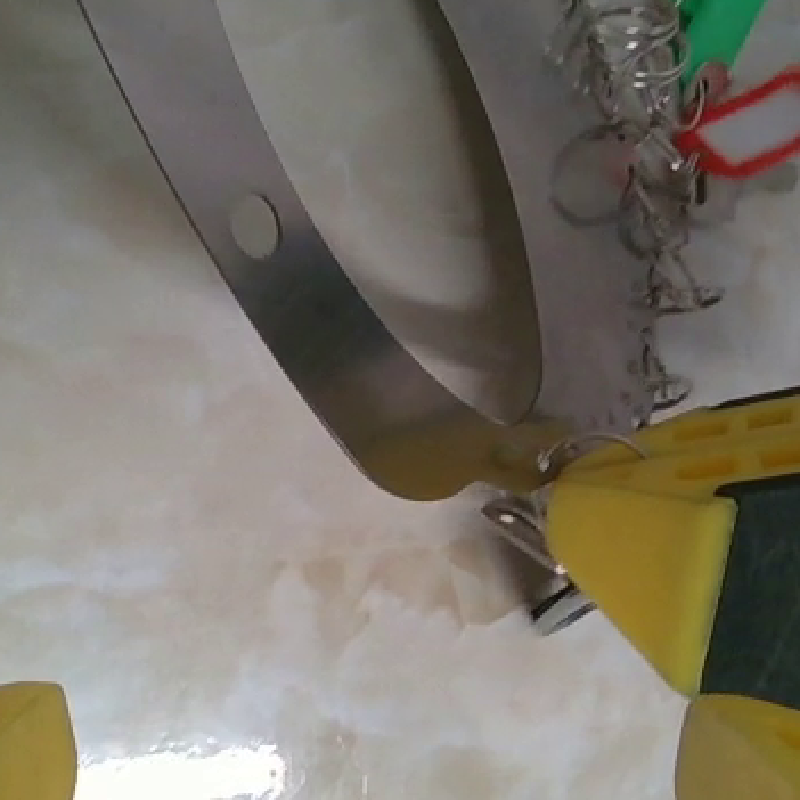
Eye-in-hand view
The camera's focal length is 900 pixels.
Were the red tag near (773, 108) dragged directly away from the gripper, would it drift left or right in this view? Right.
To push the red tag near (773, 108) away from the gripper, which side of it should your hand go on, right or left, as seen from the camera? Left.
